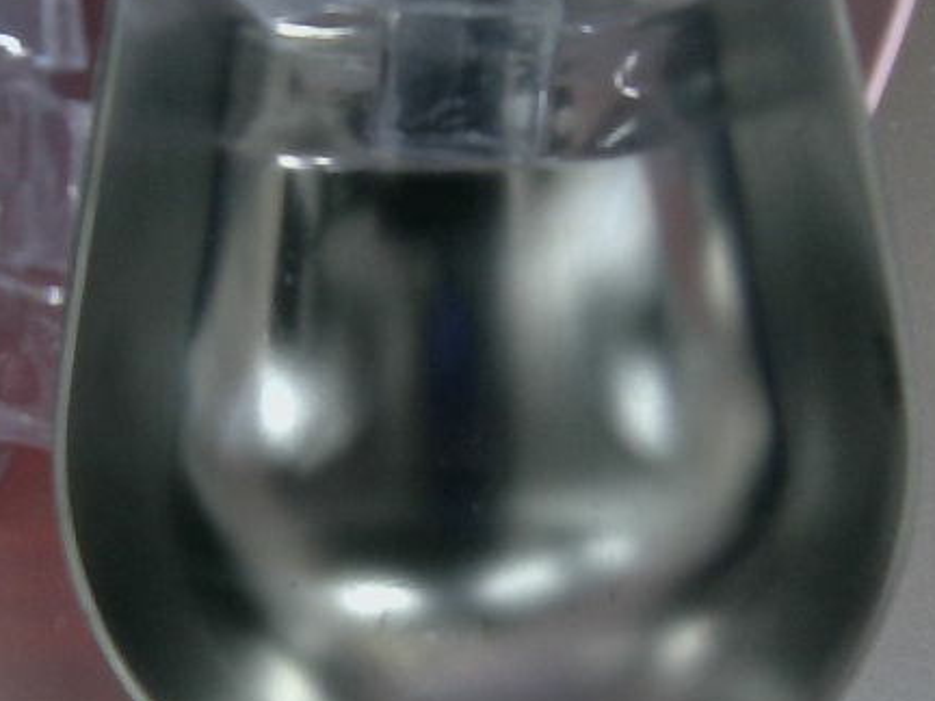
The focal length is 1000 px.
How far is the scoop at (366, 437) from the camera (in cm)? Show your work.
True size ≈ 9.9 cm
Edges: (61, 437), (905, 437)
Size in the image = 905 − 61 = 844 px
Depth = focal length × true size ÷ size in the image = 1000 × 9.9 ÷ 844 = 11.7 cm
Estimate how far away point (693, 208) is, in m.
0.13
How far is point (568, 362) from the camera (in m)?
0.14
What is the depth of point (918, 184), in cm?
23.0
